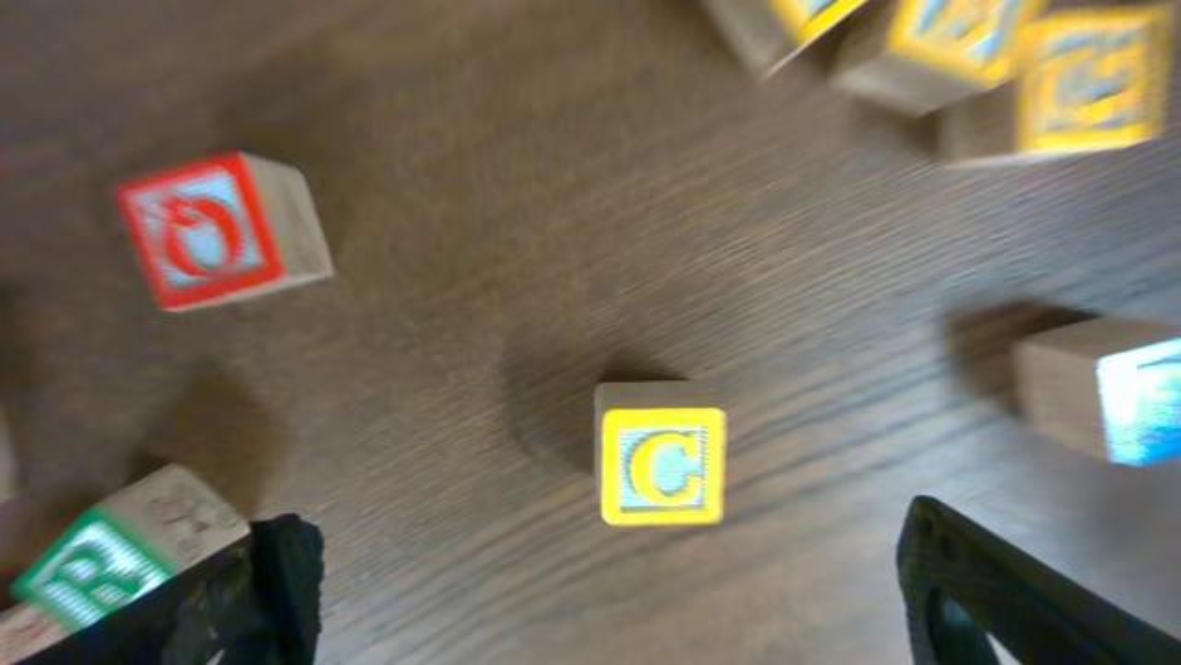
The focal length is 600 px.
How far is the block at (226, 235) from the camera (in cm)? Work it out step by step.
Real size ≈ 3.1 cm
Opposite edges: (204, 160), (245, 297)
Apparent size = √((245 − 204)² + (297 − 160)²) = 143 px
Distance from the camera = focal length × real size / apparent size = 600 × 3.1 / 143 = 13.0 cm
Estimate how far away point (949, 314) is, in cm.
17.8
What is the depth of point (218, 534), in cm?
16.5
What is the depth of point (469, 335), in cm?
17.2
